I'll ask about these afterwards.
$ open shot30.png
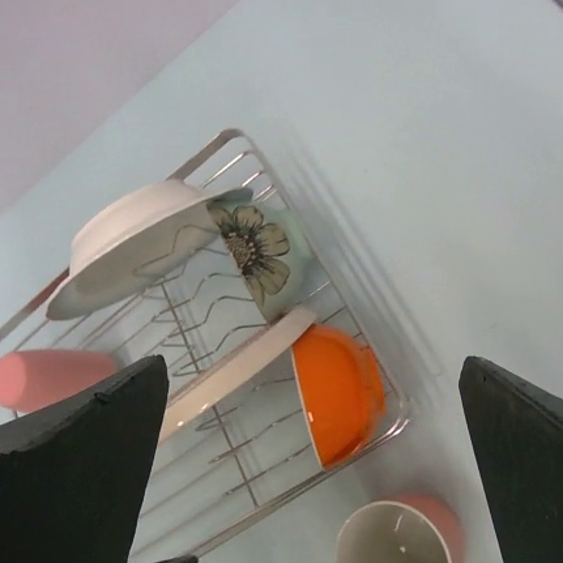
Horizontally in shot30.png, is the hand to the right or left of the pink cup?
Right
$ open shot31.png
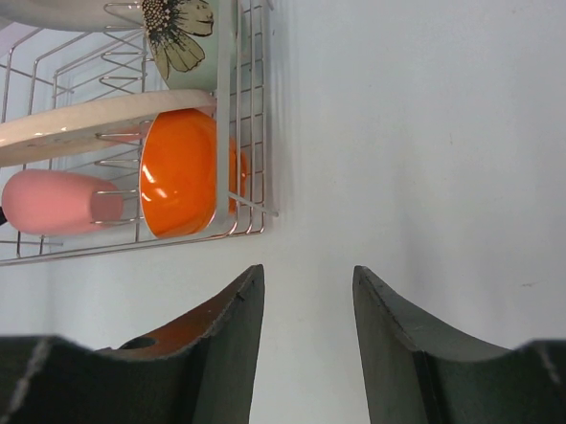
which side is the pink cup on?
Left
